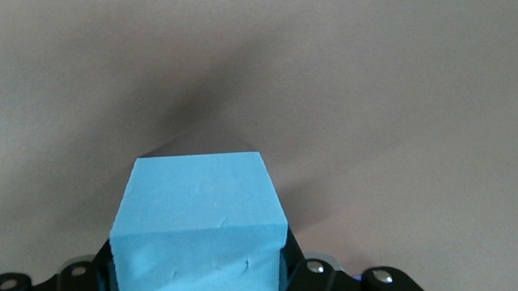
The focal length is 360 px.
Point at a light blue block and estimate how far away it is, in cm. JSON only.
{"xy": [198, 238], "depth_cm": 12.0}
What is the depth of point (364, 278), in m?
0.10
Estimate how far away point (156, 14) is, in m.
0.15
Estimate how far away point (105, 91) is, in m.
0.16
